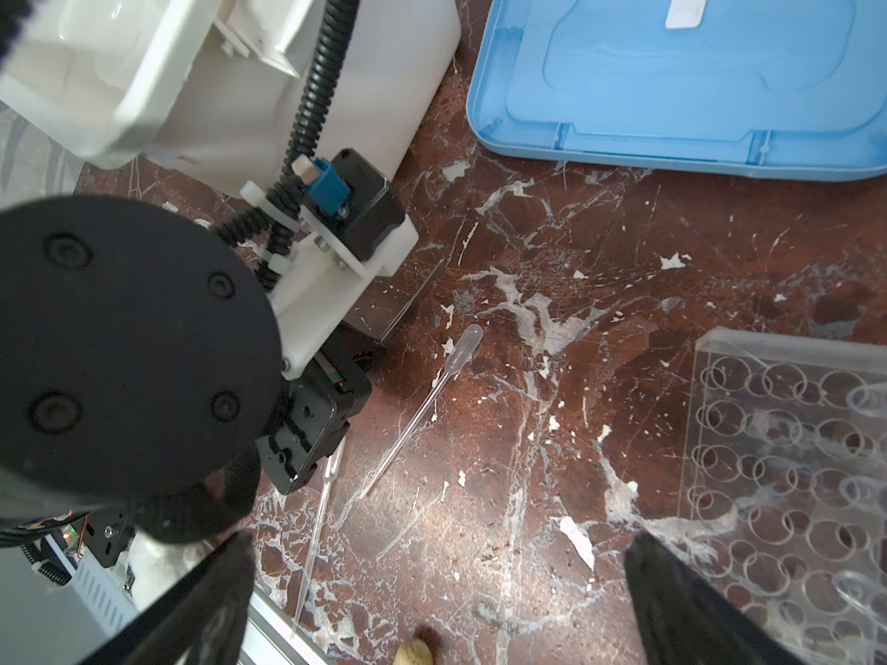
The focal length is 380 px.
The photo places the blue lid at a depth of 20.0 centimeters.
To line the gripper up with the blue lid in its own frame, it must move 10.7 centimeters up.
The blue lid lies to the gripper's right.
